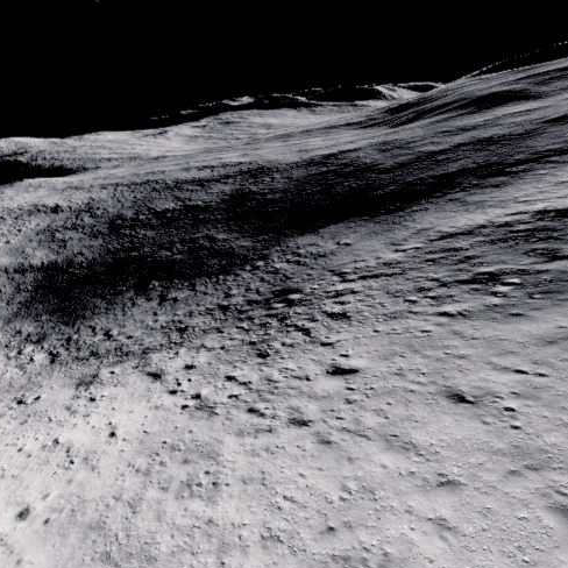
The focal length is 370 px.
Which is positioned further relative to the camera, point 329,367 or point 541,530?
point 329,367

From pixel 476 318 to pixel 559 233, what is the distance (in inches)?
394

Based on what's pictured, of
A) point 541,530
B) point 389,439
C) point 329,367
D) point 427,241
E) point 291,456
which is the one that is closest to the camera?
point 541,530

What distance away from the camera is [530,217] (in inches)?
938

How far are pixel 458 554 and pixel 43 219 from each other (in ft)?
276

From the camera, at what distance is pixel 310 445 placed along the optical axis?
1116cm

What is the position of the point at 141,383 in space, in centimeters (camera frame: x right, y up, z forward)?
(-782, -546, 2142)

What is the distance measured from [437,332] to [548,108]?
6421 cm

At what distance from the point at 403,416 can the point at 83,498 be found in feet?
33.1

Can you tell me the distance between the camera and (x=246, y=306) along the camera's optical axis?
29.0 meters

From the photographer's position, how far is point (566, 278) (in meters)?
15.4

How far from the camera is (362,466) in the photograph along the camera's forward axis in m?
9.63

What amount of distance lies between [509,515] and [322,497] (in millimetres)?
3966

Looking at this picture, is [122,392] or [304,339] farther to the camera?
[122,392]

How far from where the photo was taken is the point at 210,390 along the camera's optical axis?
1746 cm

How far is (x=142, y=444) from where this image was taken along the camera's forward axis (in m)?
14.6

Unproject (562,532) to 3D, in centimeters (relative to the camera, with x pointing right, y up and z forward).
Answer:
(496, -440, 653)

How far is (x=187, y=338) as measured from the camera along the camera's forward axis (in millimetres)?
26731

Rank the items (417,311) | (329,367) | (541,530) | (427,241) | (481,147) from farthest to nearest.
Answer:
(481,147) > (427,241) > (417,311) > (329,367) > (541,530)

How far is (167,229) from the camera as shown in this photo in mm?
59227

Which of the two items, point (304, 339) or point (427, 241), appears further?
point (427, 241)

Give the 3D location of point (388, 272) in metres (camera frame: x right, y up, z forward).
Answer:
(6.92, 0.75, 24.22)

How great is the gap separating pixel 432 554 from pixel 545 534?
2022 millimetres
